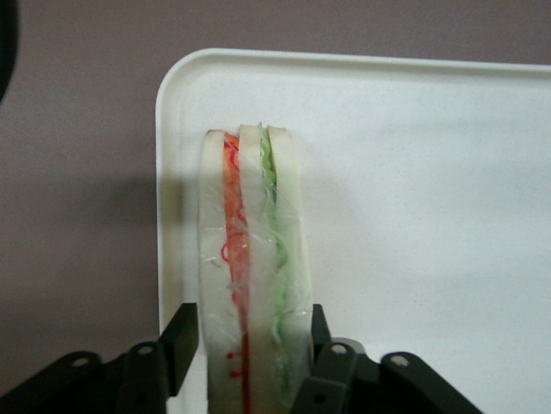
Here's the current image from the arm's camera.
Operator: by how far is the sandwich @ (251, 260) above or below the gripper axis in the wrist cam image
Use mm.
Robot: 36 up
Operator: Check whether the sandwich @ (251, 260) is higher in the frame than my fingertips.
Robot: yes
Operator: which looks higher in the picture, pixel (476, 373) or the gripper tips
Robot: the gripper tips
